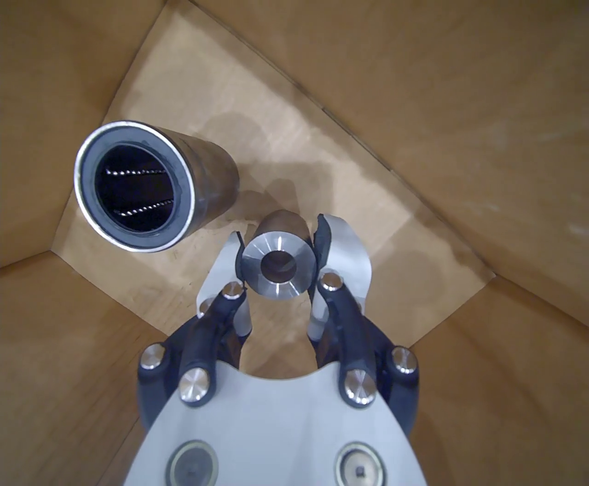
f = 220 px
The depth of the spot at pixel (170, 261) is 16.7 cm.
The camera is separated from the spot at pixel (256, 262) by 10.3 cm.
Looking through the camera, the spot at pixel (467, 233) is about 12.6 cm away.
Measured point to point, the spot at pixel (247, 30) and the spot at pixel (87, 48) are 8.3 cm apart.
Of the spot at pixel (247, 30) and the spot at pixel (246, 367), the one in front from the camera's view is the spot at pixel (247, 30).
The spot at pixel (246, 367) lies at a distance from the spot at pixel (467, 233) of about 19.6 cm.
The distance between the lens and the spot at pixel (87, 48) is 10.3 cm.
